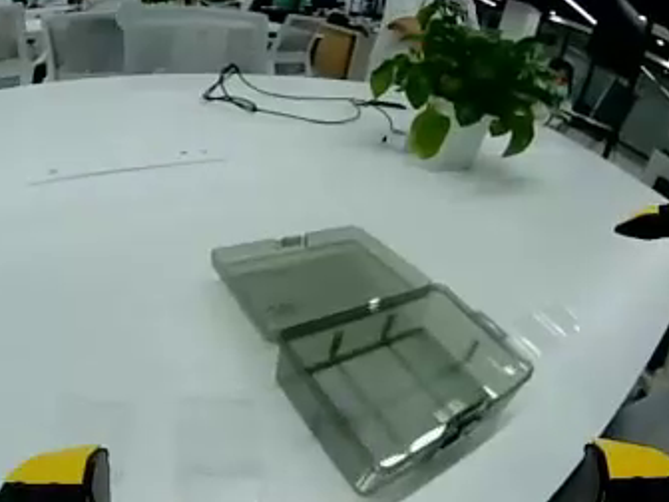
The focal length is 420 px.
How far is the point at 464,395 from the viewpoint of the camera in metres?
0.31

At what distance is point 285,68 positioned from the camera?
9.490 ft

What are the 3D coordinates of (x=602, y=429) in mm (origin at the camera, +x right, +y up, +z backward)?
(243, -160, -299)

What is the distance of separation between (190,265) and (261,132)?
413 mm

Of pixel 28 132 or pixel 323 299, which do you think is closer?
pixel 323 299

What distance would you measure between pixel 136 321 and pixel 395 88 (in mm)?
605

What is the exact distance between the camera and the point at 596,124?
5.571ft

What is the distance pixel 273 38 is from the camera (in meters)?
2.61

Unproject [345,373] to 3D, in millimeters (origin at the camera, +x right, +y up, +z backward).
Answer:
(8, -92, -308)

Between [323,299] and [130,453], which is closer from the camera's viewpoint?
[130,453]

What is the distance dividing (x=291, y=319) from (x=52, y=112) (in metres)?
0.70

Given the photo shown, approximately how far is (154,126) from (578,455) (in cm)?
74.4

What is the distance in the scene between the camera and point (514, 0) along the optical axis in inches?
181.34

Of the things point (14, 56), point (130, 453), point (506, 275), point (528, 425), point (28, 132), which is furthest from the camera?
point (14, 56)

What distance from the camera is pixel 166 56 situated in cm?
103.4

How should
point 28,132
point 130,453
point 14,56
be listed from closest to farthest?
point 130,453
point 28,132
point 14,56

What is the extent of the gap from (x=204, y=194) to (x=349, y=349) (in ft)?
0.93

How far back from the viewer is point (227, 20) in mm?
1108

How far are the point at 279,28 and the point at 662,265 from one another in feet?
8.78

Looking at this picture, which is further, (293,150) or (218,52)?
(218,52)

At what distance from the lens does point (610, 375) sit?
1.199 feet

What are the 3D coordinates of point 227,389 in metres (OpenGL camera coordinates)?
(-0.074, -0.095, -0.273)

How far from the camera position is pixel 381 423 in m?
0.28
